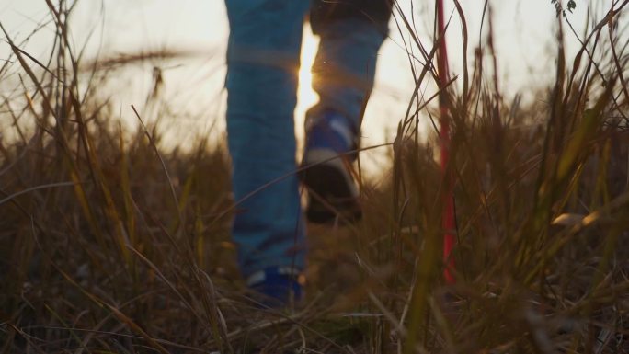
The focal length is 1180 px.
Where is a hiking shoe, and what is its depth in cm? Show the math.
Location: (330, 169)
Endpoints: (327, 110), (333, 221)
Apparent span = √((333 - 327)² + (221 - 110)²) = 111 px
True span ≈ 24.0 cm
Depth = focal length × true span / apparent span = 1180 × 24.0 / 111 = 255.1 cm
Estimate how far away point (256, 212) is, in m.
2.617
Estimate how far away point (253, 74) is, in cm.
261.5
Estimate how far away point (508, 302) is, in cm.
150.6
